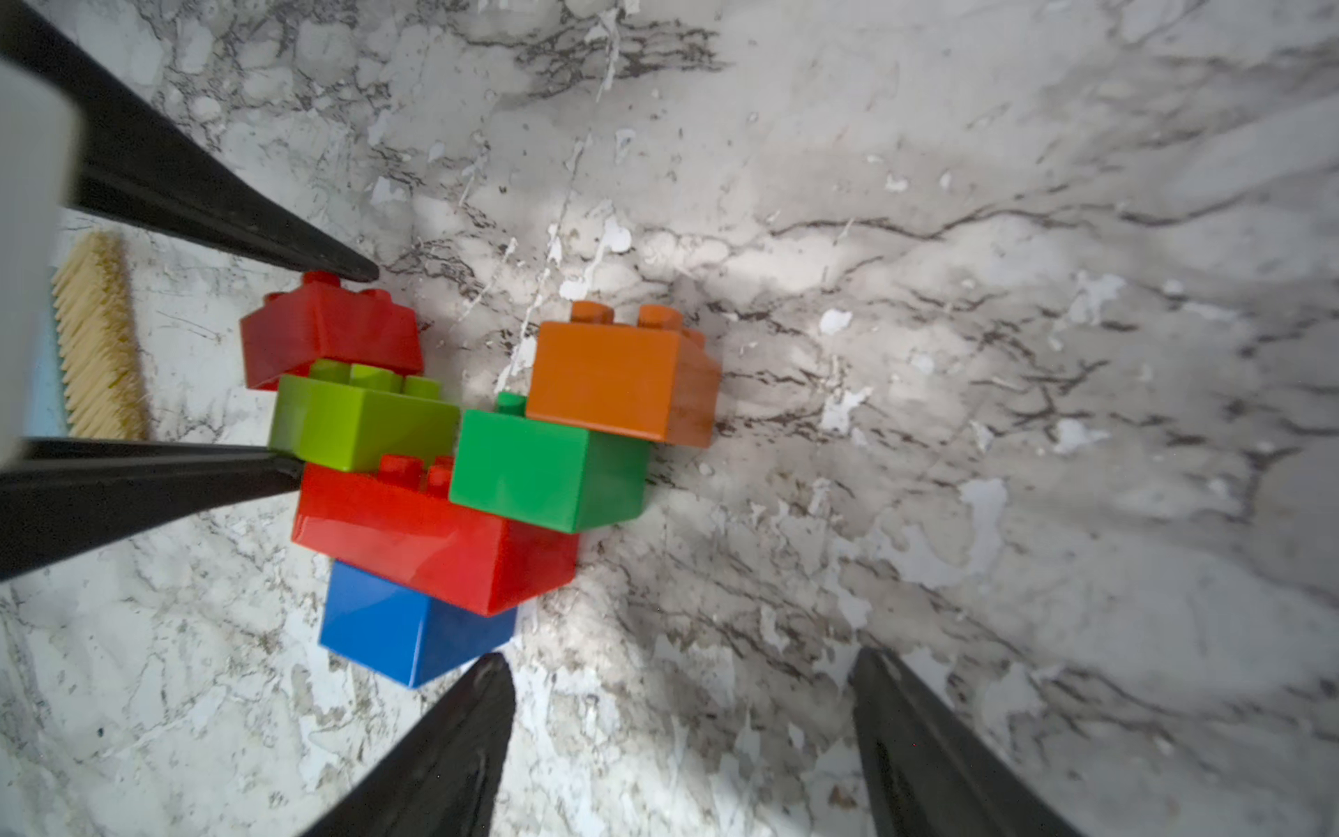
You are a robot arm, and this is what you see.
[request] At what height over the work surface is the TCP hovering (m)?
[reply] 0.017 m
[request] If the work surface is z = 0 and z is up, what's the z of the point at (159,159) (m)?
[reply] 0.066 m
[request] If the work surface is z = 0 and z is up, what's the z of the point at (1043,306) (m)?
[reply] 0.000 m
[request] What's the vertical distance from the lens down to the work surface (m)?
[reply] 0.111 m
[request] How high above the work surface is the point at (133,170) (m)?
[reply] 0.069 m
